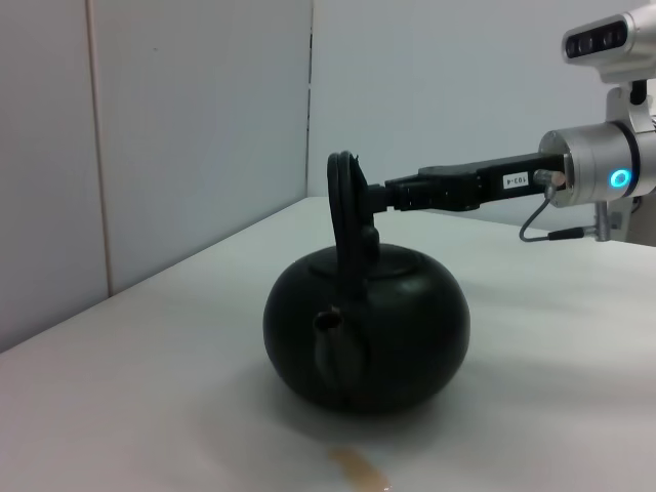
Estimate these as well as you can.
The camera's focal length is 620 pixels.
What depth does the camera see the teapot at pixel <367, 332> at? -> about 365 mm
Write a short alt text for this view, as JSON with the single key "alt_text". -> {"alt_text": "Robot arm with a black gripper at the handle of a black teapot on a white surface"}
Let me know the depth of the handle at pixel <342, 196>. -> about 383 mm
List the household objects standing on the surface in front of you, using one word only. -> Teapot
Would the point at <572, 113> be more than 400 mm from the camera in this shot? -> yes
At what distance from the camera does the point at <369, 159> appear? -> about 854 mm
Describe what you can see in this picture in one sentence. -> A robot arm reaches in from the right with its black gripper at the upright handle of a round black teapot on a white surface, with pale panels behind.
